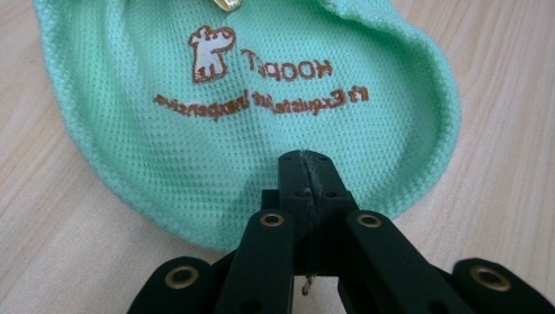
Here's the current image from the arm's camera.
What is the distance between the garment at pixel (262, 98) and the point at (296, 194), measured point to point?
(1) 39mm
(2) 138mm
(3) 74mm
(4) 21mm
1

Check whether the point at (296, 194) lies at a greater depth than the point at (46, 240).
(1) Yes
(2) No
2

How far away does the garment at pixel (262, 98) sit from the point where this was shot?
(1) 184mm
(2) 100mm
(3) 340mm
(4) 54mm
2

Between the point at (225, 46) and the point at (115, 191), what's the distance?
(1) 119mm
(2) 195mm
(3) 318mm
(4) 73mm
4

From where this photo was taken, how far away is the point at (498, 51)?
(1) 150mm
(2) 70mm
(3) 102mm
1

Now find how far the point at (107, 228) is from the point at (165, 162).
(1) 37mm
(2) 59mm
1

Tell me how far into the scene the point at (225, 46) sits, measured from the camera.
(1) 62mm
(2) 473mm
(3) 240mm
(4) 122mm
4

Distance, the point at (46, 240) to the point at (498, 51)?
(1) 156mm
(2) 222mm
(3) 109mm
2

